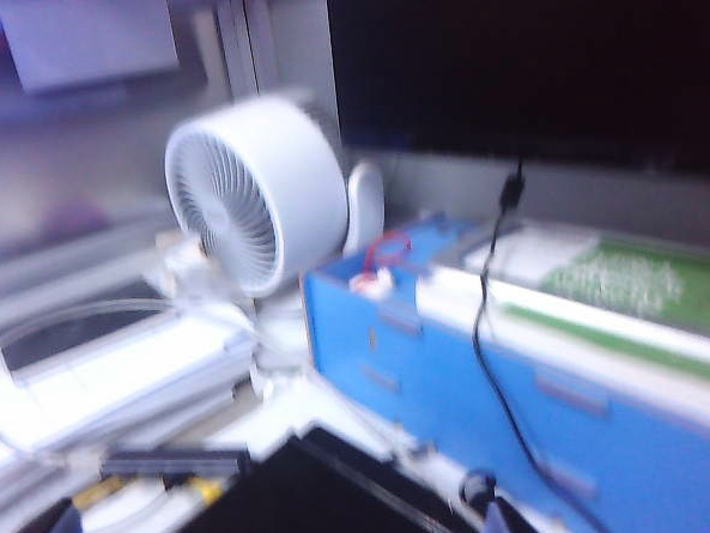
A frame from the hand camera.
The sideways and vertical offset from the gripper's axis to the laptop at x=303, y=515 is 14 millimetres to the left and 226 millimetres down.
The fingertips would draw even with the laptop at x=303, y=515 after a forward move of 158 millimetres.
